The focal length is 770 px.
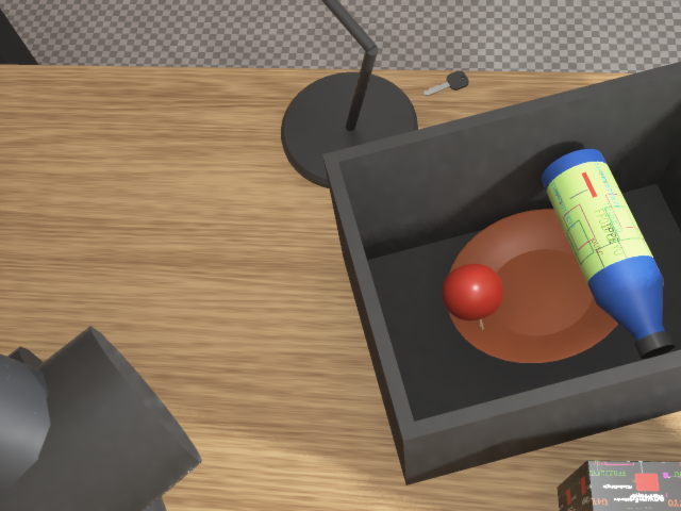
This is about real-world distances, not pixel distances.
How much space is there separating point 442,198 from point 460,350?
0.165m

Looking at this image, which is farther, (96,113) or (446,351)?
(96,113)

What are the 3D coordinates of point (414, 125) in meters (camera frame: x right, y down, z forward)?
(0.089, -0.157, 0.929)

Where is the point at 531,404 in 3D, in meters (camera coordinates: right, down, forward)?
(0.142, 0.111, 0.576)

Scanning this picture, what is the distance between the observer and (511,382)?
2.633 ft

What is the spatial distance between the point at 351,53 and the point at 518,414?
55.82 inches

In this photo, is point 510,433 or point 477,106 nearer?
point 510,433

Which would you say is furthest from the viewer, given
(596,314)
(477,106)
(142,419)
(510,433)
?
(477,106)

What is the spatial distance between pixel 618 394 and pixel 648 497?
0.083 m

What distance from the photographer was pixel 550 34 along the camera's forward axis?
1.839 metres

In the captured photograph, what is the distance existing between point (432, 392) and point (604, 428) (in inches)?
6.78

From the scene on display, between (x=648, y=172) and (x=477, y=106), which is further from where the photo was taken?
(x=477, y=106)

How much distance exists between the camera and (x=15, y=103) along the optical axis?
3.338 feet

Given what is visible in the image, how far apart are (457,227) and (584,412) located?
273 millimetres

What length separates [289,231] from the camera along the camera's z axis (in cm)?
90.3

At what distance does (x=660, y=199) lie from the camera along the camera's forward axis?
0.875 metres

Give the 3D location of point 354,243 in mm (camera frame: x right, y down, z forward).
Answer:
(12, -10, 644)

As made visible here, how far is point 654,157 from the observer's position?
82.2cm

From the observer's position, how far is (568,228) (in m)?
0.720

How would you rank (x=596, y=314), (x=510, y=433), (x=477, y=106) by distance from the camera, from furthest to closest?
(x=477, y=106) > (x=596, y=314) > (x=510, y=433)

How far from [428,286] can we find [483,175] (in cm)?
15.2

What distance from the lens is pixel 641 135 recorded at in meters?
0.772

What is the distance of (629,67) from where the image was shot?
1.781 meters
